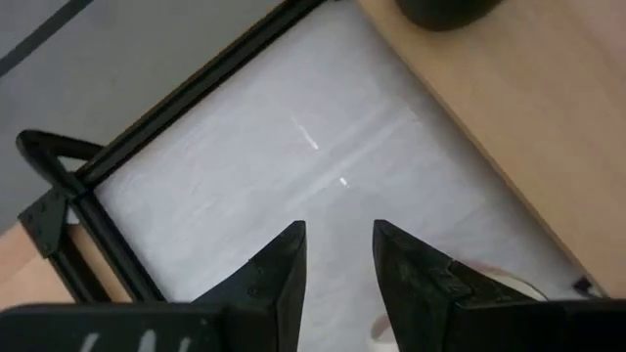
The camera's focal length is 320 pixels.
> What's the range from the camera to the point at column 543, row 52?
The point at column 543, row 52 sits 11.6 inches from the camera.
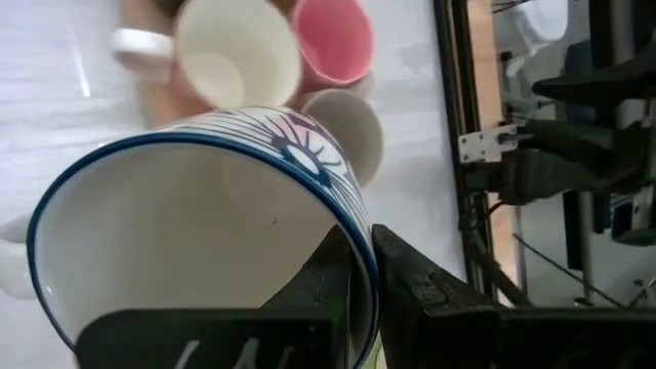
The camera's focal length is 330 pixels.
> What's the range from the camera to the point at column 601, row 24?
The point at column 601, row 24 sits 30.0 inches from the camera.
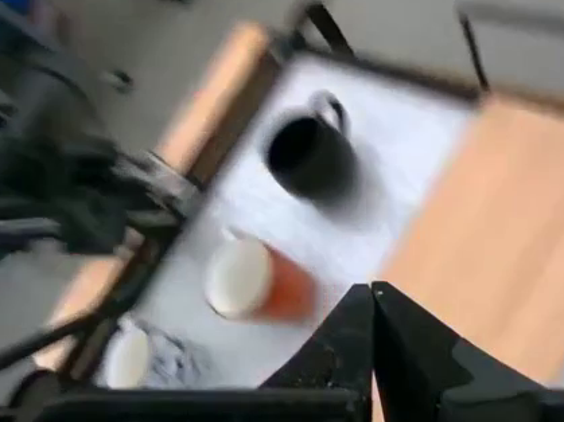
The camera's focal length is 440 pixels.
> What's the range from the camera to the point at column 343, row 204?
The point at column 343, row 204 sits 22.9 inches from the camera.
